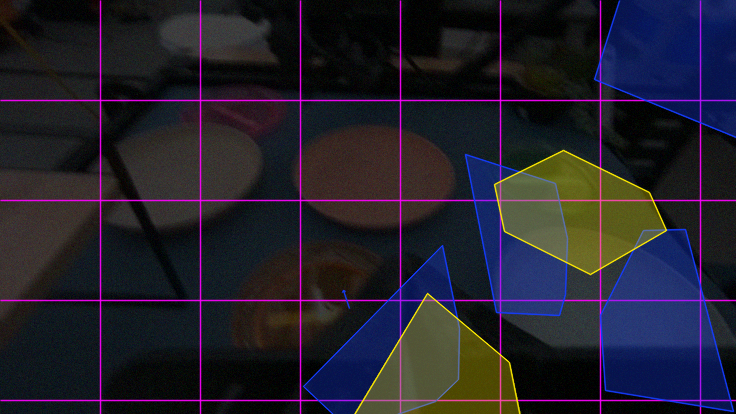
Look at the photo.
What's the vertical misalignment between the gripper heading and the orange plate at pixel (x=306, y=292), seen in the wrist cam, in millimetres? down by 139 mm
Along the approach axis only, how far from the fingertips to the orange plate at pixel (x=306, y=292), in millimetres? 211 mm
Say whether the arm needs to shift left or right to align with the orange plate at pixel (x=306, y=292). left
